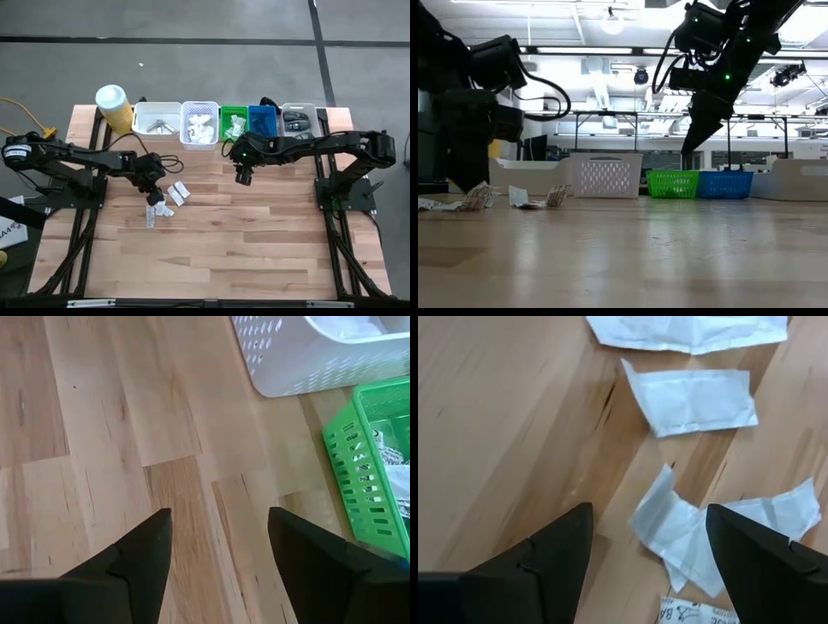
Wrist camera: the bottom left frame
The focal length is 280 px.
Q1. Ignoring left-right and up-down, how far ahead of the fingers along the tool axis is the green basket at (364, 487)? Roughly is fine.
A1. 7 centimetres.

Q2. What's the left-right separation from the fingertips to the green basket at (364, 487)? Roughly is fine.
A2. Right 10 centimetres.

